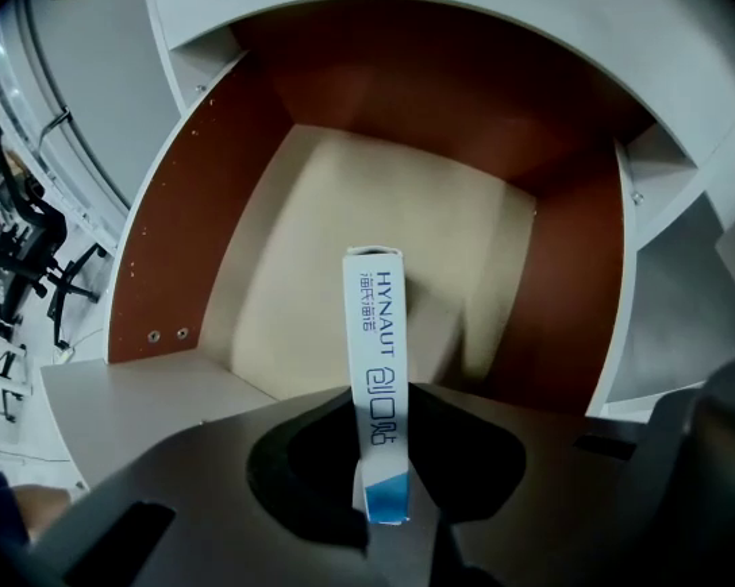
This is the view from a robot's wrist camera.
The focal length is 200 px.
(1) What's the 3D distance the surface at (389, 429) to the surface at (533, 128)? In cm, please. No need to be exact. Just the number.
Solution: 22
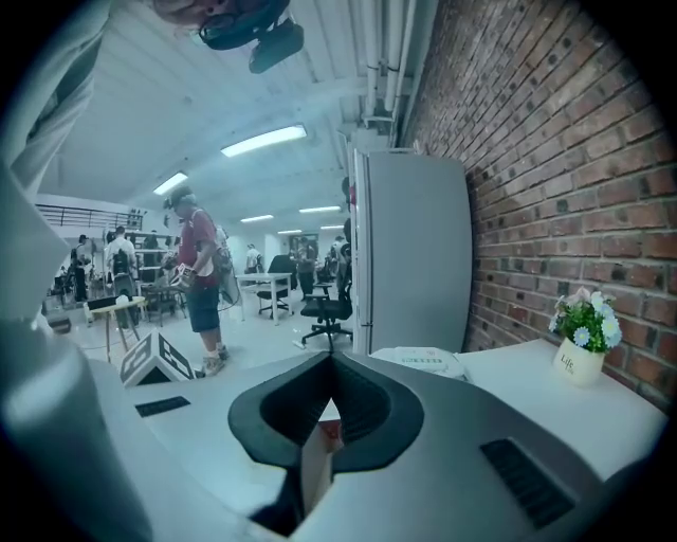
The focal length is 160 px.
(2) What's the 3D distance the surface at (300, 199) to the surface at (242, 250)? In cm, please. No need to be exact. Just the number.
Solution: 183
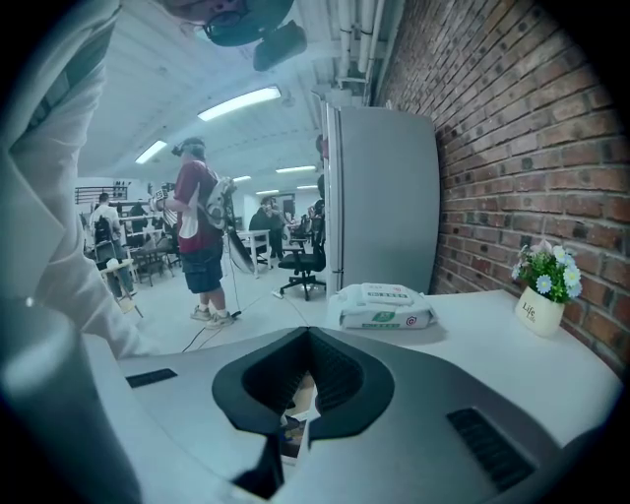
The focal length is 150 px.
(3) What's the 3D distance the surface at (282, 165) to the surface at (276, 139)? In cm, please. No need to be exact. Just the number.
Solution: 85
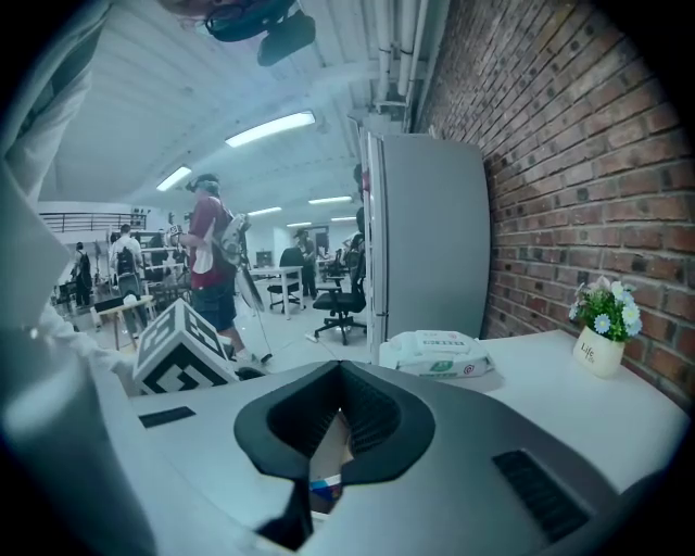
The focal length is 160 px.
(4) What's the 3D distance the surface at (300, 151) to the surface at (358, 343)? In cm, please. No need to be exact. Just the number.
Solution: 305
